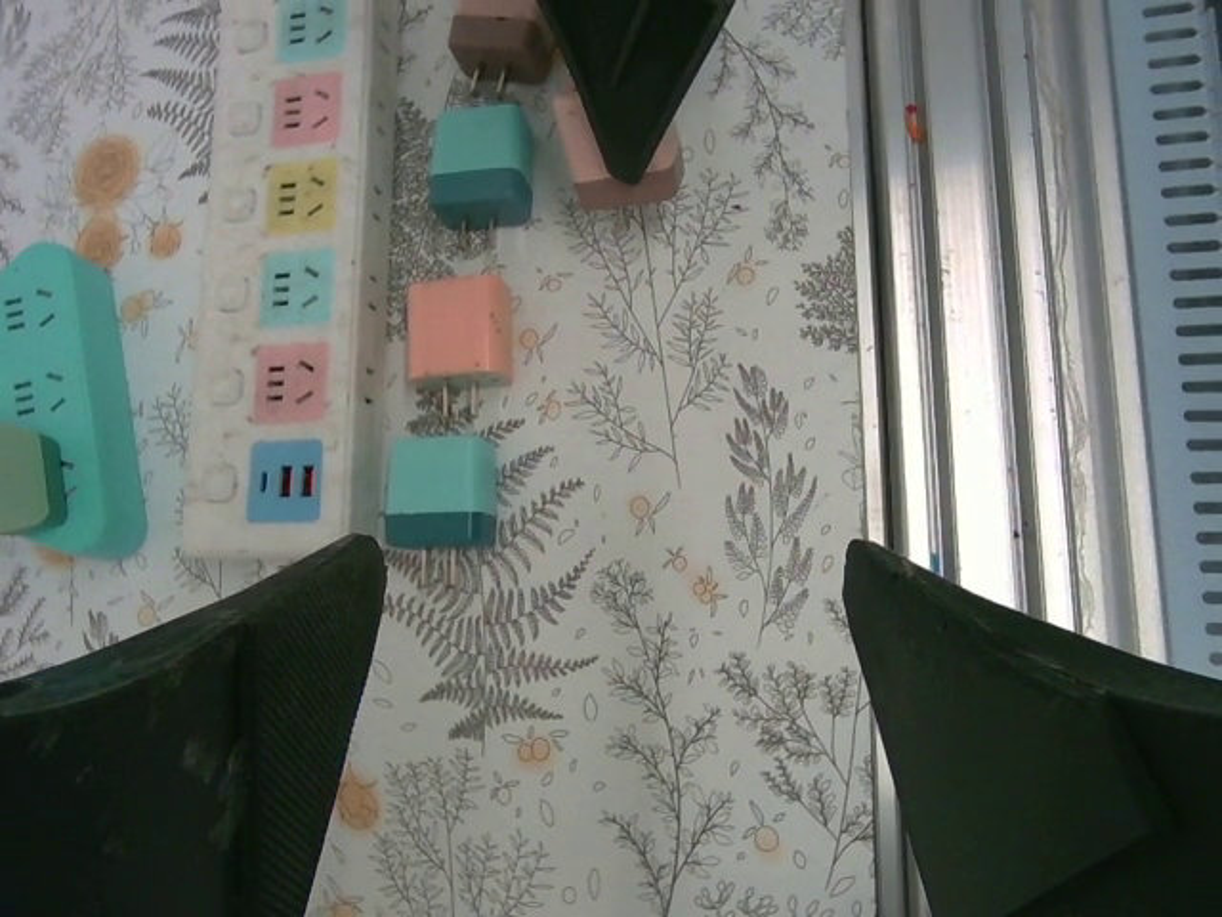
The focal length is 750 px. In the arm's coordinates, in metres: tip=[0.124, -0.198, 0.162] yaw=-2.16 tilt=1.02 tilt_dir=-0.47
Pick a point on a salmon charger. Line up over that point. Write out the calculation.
Salmon charger: at (459, 327)
Where the gripper would land: (691, 558)
Error right in the image ≈ -0.090 m
Error up in the image ≈ 0.094 m
Image right, in the arm's axes = (cos(yaw), sin(yaw)) = (cos(-2.16), sin(-2.16)) = (-0.556, -0.831)
Image up, in the arm's axes = (-sin(yaw), cos(yaw)) = (0.831, -0.556)
Move = error right * image right + error up * image up = -0.090 * (-0.556, -0.831) + 0.094 * (0.831, -0.556) = (0.128, 0.023) m
Goal = tip + move = (0.124, -0.198) + (0.128, 0.023) = (0.252, -0.175) m
Distance to move = sqrt(0.128^2 + 0.023^2) = 0.130 m
Lined up already (within 0.02 m)? 0.130 >= 0.02, so no
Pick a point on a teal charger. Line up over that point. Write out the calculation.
Teal charger: at (480, 165)
Where the gripper would land: (691, 558)
Error right in the image ≈ -0.083 m
Error up in the image ≈ 0.164 m
Image right, in the arm's axes = (cos(yaw), sin(yaw)) = (cos(-2.16), sin(-2.16)) = (-0.556, -0.831)
Image up, in the arm's axes = (-sin(yaw), cos(yaw)) = (0.831, -0.556)
Move = error right * image right + error up * image up = -0.083 * (-0.556, -0.831) + 0.164 * (0.831, -0.556) = (0.182, -0.022) m
Goal = tip + move = (0.124, -0.198) + (0.182, -0.022) = (0.306, -0.220) m
Distance to move = sqrt(0.182^2 + (-0.022)^2) = 0.183 m
Lined up already (within 0.02 m)? 0.183 >= 0.02, so no
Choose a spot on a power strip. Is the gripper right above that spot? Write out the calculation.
Power strip: at (296, 287)
Where the gripper would land: (691, 558)
Error right in the image ≈ -0.165 m
Error up in the image ≈ 0.115 m
Image right, in the arm's axes = (cos(yaw), sin(yaw)) = (cos(-2.16), sin(-2.16)) = (-0.556, -0.831)
Image up, in the arm's axes = (-sin(yaw), cos(yaw)) = (0.831, -0.556)
Move = error right * image right + error up * image up = -0.165 * (-0.556, -0.831) + 0.115 * (0.831, -0.556) = (0.187, 0.073) m
Goal = tip + move = (0.124, -0.198) + (0.187, 0.073) = (0.311, -0.125) m
Distance to move = sqrt(0.187^2 + 0.073^2) = 0.201 m
Lined up (within 0.02 m)? 0.201 >= 0.02, so no
